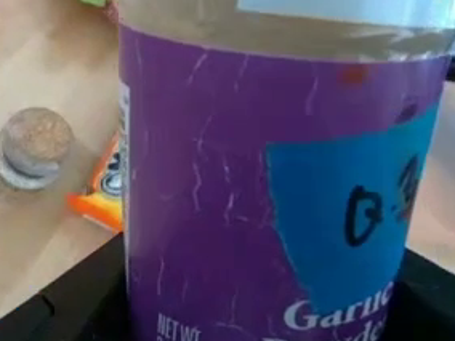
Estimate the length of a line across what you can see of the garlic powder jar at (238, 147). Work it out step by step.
Real span ≈ 4.1 cm
Endpoints: (120, 147), (428, 147)
Span in the image = 428 - 120 = 308 px
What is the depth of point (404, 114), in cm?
6.2
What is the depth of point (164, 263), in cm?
7.1
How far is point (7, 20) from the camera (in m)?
0.356
